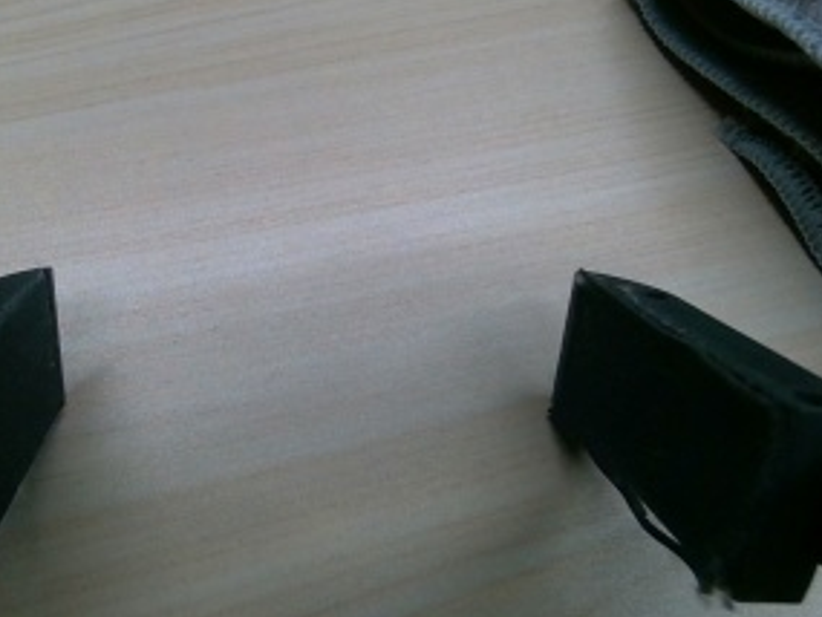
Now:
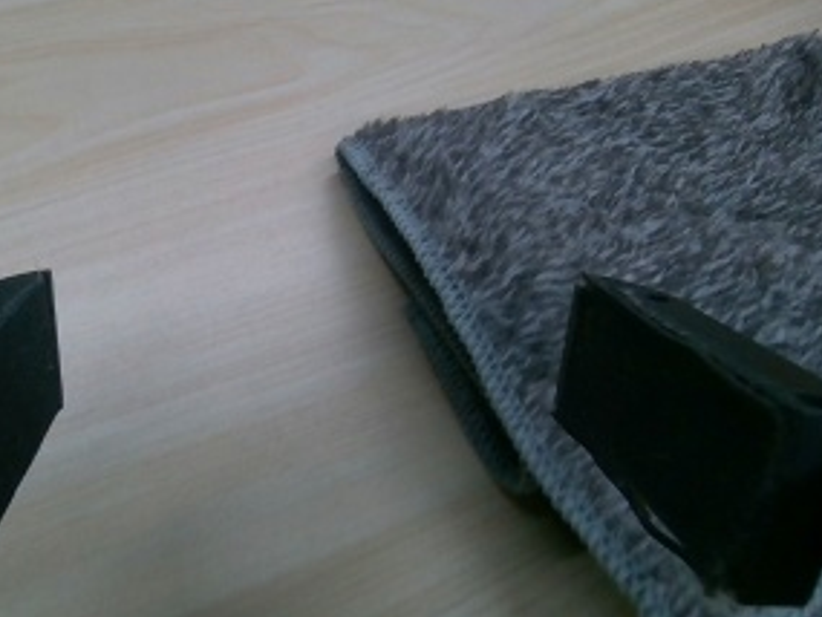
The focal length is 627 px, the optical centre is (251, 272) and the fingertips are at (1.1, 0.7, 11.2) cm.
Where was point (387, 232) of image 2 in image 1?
[709, 40]
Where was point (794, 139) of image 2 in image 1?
out of view
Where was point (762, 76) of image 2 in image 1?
out of view
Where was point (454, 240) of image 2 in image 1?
out of view
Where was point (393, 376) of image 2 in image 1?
[711, 198]
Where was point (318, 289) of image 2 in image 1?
[612, 106]
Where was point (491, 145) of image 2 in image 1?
out of view
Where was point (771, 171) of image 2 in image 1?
out of view
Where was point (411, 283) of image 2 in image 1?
[741, 95]
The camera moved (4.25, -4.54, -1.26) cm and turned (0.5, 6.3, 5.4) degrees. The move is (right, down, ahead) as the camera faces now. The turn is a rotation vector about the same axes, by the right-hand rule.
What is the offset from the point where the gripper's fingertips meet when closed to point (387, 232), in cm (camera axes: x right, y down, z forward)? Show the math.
Same point in image 1: (709, 40)
Lens distortion: small
With the camera's turn undone = (709, 40) rotated by (-0.5, -6.3, -5.4) degrees = (588, 26)
Disparity in y = 26 - 232 = -206 px
Pixels from centre = 26 - 272 = -246 px
Depth = (focal length · move down - pixels from centre · move ahead) / disparity = (627 · (-4.54) - (-246) · (-1.26)) / (-206) = (-2846.58 - 309.96) / (-206) = -3156.54 / (-206) = 15.3 cm
Right of the camera = (x - centre x) · depth / focal length = (387 - 251) · 15.3 / 627 = 3.3 cm
Down from the camera = (y - centre y) · depth / focal length = (232 - 272) · 15.3 / 627 = -1.0 cm
From the fingertips = (right, down, depth) - fingertips = (3.3, -1.0, 15.3) - (1.1, 0.7, 11.2) = (2.2, -1.7, 4.1) cm
Between the fingers? no
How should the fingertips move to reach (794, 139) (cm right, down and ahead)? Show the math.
Same point in image 1: out of view, so can't triangulate
Estimated depth ≈ 16.0 cm
Right of the camera = (x - centre x) · depth / focal length = (794 - 251) · 16.0 / 627 = 13.9 cm
Down from the camera = (y - centre y) · depth / focal length = (139 - 272) · 16.0 / 627 = -3.4 cm
From the fingertips = (right, down, depth) - fingertips = (13.9, -3.4, 16.0) - (1.1, 0.7, 11.2) = (12.8, -4.1, 4.8) cm
Between the fingers? no
